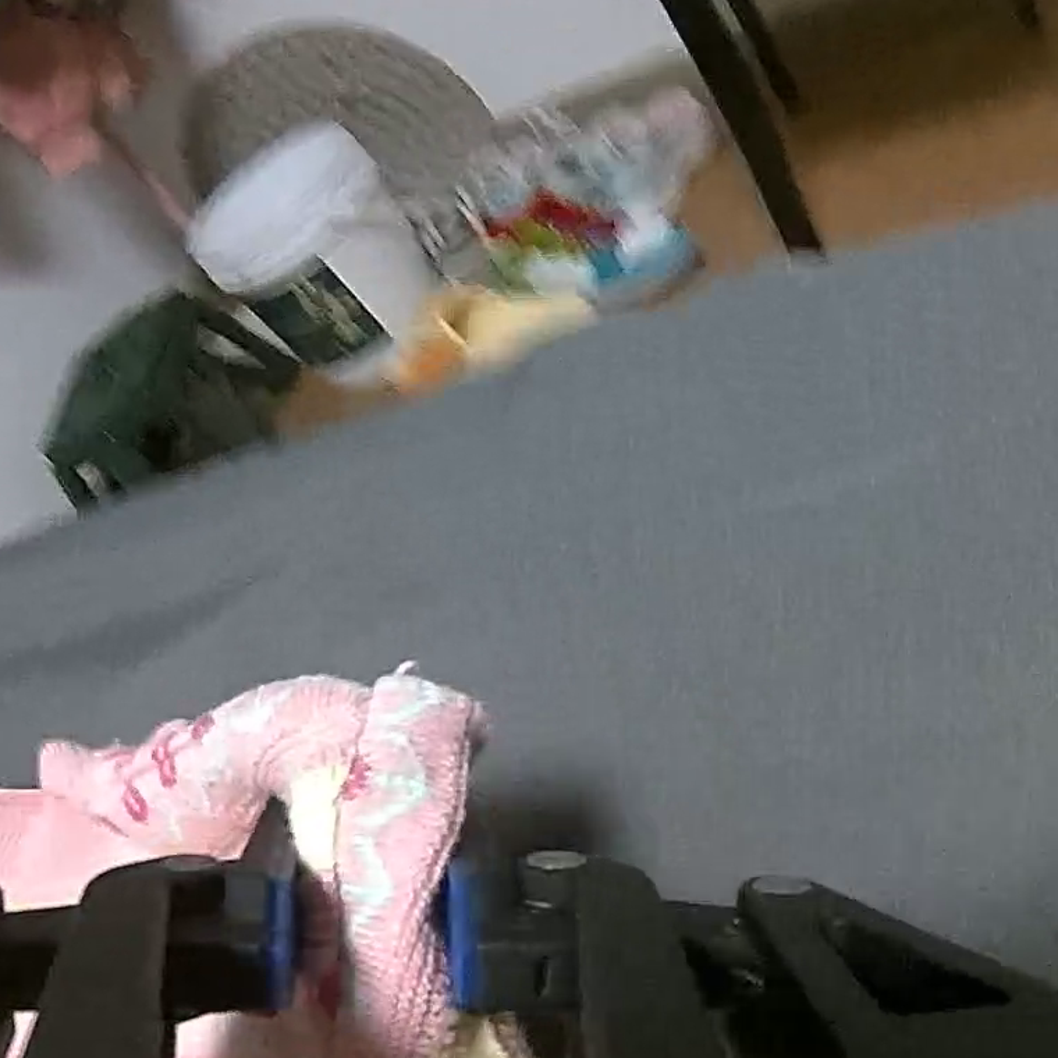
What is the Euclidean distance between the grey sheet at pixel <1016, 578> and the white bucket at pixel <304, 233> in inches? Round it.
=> ~42 in
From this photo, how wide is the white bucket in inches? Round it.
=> ~9 in
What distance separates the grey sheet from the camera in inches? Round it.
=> ~6 in
